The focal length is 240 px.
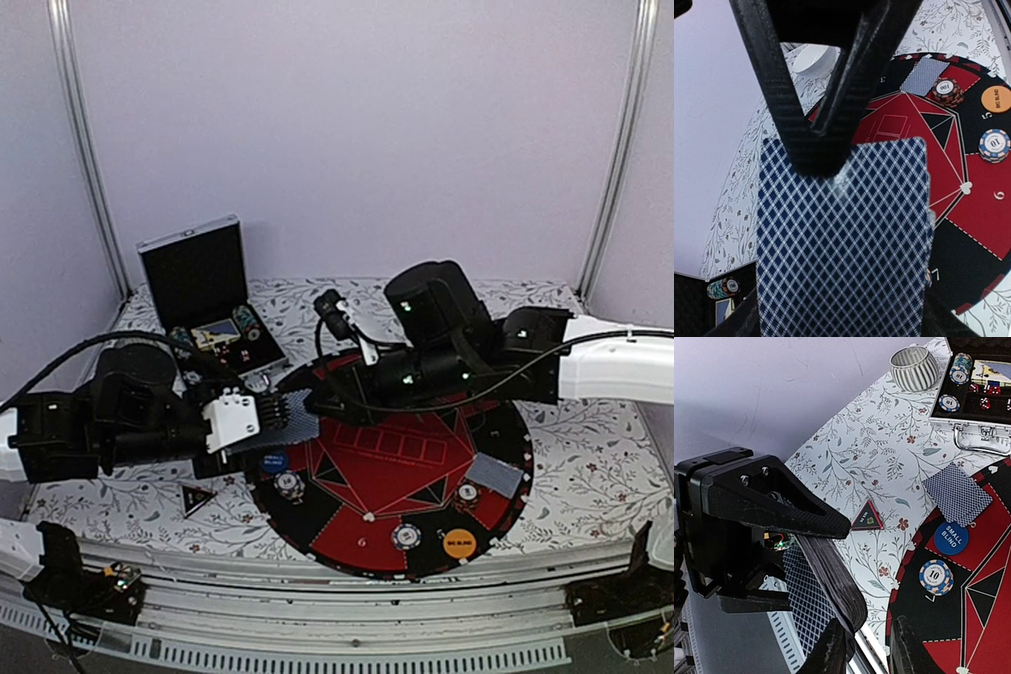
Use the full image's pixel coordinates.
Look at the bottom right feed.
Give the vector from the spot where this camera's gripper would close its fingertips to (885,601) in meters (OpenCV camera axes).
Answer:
(0.048, 0.085, 0.224)

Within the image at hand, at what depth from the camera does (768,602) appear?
0.141 m

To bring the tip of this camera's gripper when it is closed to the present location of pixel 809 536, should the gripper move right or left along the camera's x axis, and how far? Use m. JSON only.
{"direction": "left", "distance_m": 0.027}

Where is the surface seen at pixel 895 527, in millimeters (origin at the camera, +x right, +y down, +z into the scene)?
(81, 34, 358)

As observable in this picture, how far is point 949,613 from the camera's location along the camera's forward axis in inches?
10.26

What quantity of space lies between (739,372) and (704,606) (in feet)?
1.994

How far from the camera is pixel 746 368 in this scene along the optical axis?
463 mm

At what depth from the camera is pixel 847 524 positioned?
0.130 meters

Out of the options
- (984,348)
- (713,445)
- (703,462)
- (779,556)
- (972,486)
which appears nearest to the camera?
(703,462)

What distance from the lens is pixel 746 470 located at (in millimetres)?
129

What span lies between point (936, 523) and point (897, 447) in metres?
0.172

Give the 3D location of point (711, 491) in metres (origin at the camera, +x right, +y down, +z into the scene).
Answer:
(-0.065, -0.007, 0.107)

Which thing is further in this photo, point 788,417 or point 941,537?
point 788,417

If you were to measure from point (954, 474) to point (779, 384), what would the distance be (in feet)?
1.484

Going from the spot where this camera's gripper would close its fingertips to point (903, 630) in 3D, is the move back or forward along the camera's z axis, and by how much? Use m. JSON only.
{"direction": "back", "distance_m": 0.020}

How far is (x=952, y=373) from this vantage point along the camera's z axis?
38.4cm

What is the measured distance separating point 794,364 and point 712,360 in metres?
0.199

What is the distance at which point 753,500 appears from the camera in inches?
4.43

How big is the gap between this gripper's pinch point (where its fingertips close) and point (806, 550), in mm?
44

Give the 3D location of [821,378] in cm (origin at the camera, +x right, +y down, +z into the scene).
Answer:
(-6.1, -32.6, 55.6)

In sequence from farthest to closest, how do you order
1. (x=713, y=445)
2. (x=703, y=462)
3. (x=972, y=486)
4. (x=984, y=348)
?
(x=713, y=445)
(x=984, y=348)
(x=972, y=486)
(x=703, y=462)

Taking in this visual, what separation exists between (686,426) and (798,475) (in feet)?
1.025

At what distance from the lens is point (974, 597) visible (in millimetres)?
252

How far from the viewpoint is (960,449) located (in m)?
0.345

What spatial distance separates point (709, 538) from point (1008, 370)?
0.514 meters

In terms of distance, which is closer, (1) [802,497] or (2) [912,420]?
(1) [802,497]
